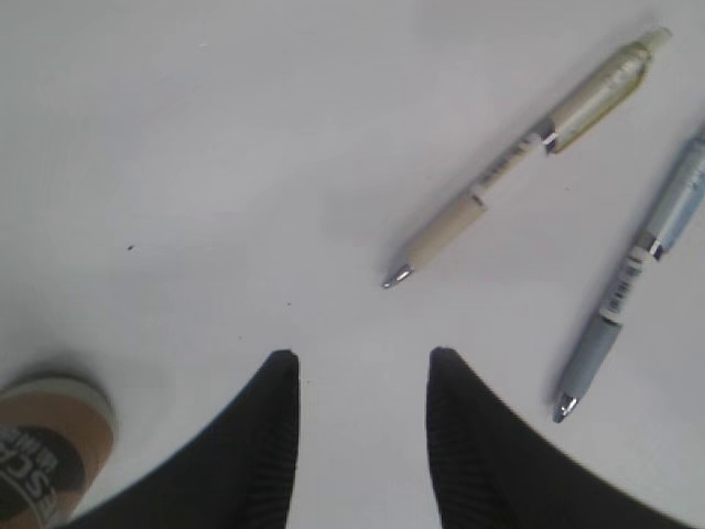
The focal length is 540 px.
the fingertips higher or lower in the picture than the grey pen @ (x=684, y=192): lower
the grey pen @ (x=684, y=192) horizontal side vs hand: right
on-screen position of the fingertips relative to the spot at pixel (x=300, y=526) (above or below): above
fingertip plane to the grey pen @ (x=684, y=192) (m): 0.117
